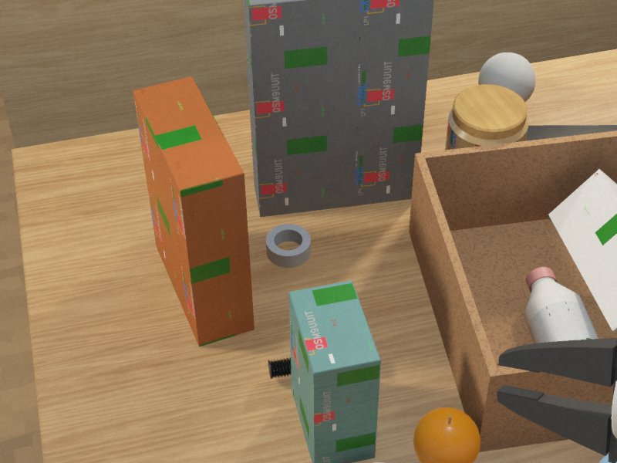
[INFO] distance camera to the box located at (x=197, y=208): 1.04m.
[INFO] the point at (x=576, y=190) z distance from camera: 1.23m.
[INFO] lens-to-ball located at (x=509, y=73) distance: 1.40m.
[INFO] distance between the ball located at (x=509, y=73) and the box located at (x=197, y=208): 0.53m.
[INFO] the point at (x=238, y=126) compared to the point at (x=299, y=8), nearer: The point at (x=299, y=8).
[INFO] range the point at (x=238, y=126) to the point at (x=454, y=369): 0.46m.
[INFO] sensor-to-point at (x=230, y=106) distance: 1.66m.
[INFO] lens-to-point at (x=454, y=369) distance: 1.14m.
